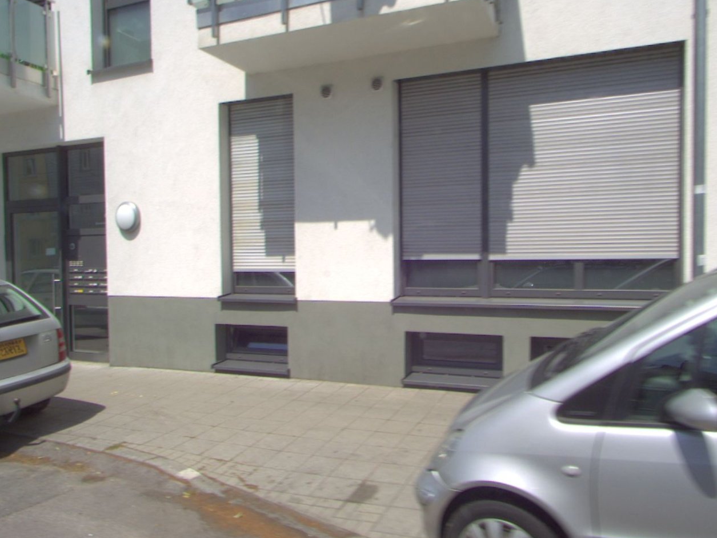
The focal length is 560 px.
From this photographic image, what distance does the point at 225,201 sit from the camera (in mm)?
7303

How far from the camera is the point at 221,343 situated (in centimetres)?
738

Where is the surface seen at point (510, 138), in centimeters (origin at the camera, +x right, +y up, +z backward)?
(161, 133, -586)

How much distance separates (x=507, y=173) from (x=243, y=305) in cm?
352

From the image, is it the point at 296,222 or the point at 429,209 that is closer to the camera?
the point at 429,209

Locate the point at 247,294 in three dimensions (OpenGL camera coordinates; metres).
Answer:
(-1.42, -0.31, -7.29)

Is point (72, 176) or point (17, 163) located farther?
point (17, 163)

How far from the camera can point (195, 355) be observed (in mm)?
7384

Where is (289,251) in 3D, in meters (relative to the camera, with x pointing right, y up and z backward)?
(-0.85, 0.21, -7.02)

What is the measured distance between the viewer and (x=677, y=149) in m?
5.22

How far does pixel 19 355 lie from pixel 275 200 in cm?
320

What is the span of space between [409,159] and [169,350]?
401 centimetres

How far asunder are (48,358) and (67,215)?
397 cm

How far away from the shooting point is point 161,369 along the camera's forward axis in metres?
7.63

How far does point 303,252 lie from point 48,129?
4.60 metres

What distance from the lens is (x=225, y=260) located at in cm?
728

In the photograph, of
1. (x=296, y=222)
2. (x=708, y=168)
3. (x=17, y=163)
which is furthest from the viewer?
(x=17, y=163)

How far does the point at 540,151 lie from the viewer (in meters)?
5.77

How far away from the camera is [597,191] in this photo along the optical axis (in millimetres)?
5516

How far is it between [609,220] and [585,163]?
24.3 inches

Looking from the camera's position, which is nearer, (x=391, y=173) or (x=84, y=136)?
(x=391, y=173)

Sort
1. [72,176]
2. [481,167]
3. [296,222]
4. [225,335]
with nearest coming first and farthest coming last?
1. [481,167]
2. [296,222]
3. [225,335]
4. [72,176]

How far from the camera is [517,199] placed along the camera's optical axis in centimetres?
585
